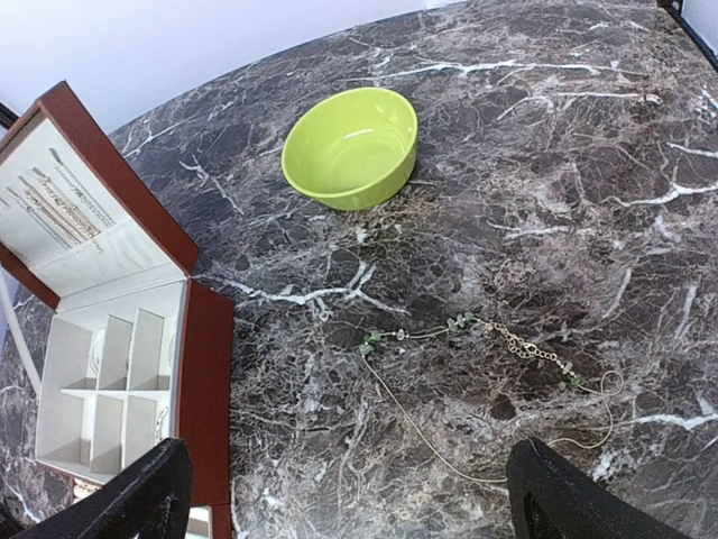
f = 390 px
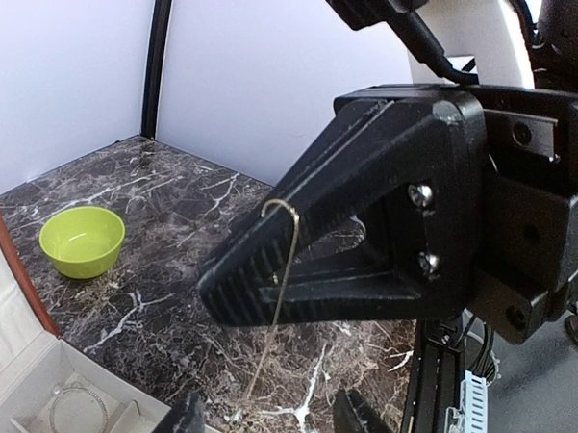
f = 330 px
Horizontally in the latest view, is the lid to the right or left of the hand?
left
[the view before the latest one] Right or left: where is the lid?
left
